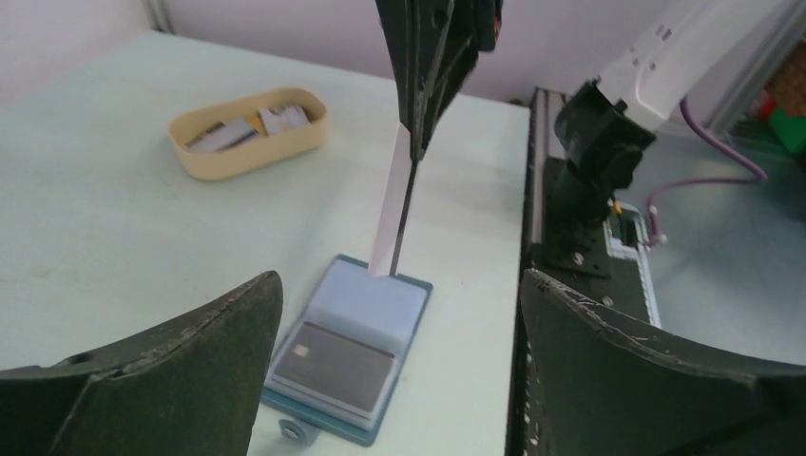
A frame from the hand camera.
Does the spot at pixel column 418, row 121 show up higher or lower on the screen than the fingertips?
higher
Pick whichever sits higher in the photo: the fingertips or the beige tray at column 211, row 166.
the beige tray at column 211, row 166
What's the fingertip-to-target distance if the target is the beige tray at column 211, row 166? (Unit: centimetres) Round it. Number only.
39
